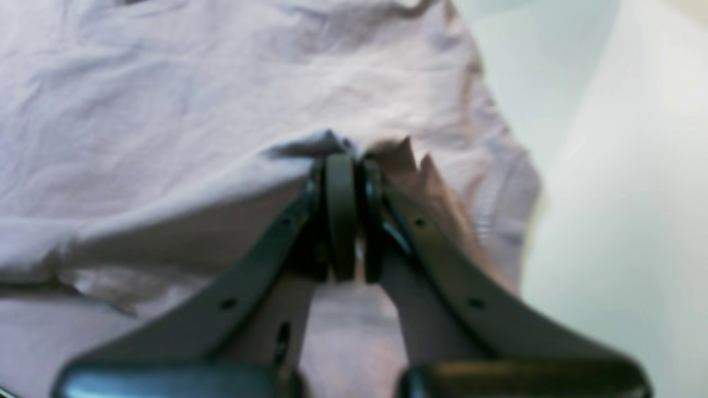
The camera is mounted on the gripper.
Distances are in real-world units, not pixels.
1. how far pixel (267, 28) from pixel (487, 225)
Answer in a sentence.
The actual distance between pixel (267, 28) and pixel (487, 225) is close to 205 mm.
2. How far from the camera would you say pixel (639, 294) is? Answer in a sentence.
Along the camera's viewing axis, pixel (639, 294) is 191 mm out.
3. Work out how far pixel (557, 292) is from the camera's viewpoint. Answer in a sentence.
Relative to the camera, pixel (557, 292) sits at a depth of 188 mm.
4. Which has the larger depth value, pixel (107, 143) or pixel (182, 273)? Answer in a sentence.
Given pixel (107, 143) and pixel (182, 273), the farther one from the lens is pixel (107, 143).
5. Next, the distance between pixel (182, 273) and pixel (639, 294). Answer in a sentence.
Pixel (182, 273) and pixel (639, 294) sit about 279 mm from each other.
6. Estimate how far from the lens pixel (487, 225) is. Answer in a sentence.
Pixel (487, 225) is at a depth of 193 mm.
